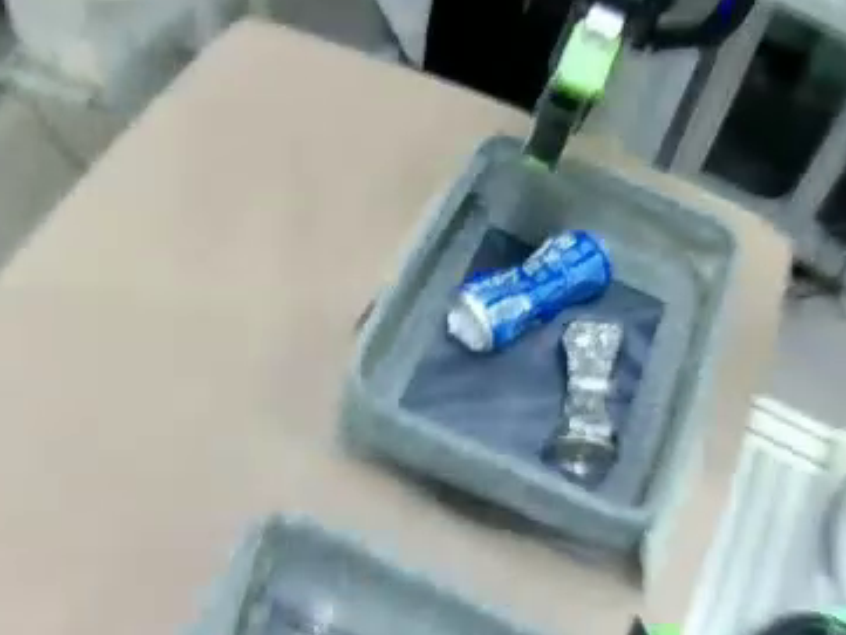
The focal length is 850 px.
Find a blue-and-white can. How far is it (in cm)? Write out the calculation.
Pixel: (497, 305)
Opposite edges: (516, 269), (544, 323)
Apparent size = sqrt((544 - 516)**2 + (323 - 269)**2) = 61 px
Actual size ~ 4.7 cm
Depth = focal length * actual size / apparent size = 850 * 4.7 / 61 = 65.5 cm
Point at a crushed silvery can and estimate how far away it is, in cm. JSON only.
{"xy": [582, 448], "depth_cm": 59.1}
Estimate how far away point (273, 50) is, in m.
0.790
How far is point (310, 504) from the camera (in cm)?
58.5
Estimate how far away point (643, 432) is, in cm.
61.8
